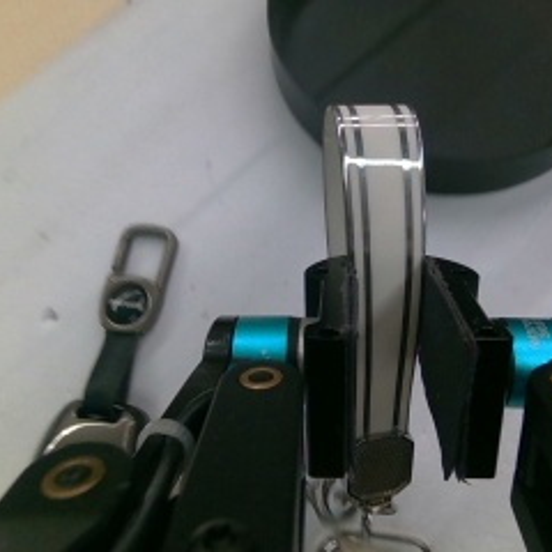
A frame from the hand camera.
Input: The metal clasp at 132,293, length end to end in m?
Output: 0.042 meters
Input: i need the depth for the metal clasp at 132,293
Measure in m.
Output: 0.182 meters
